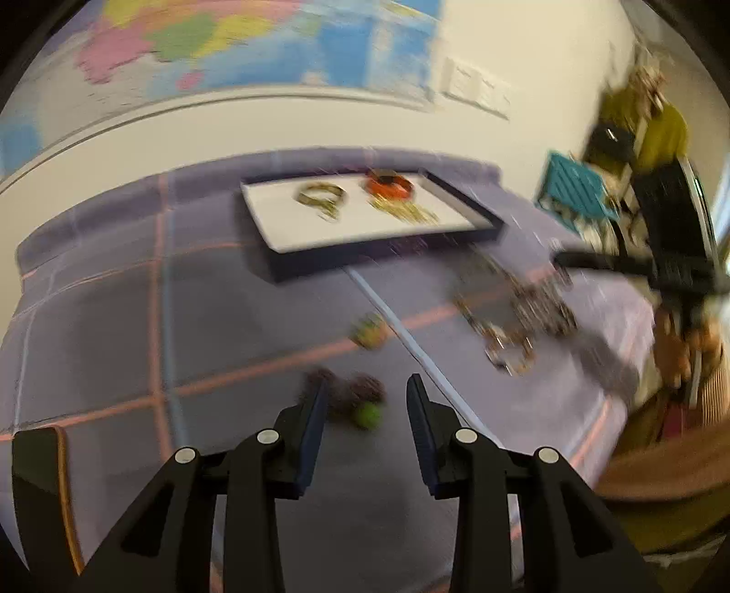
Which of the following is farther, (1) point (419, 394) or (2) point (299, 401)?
(2) point (299, 401)

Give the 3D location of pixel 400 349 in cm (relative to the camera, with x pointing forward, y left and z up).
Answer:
(19.3, -2.4, -2.4)

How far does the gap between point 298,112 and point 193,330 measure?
366mm

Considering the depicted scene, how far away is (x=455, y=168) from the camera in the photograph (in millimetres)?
544

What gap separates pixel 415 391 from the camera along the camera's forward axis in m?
0.105

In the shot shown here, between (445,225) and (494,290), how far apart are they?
12.7 centimetres

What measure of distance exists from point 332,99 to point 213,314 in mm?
387

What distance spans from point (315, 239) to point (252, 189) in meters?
0.135

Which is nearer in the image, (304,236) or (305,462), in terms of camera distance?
(305,462)

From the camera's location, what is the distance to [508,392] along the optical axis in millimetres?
177

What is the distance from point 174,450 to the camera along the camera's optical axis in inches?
4.46

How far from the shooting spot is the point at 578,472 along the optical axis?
5.15 inches

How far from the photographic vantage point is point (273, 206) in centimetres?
30.8

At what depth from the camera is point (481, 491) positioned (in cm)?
5.3

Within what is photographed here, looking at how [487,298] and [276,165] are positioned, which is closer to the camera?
[487,298]

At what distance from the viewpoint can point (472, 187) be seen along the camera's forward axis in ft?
1.638

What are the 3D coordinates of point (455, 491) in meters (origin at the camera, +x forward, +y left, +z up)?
(0.064, -0.025, -0.049)
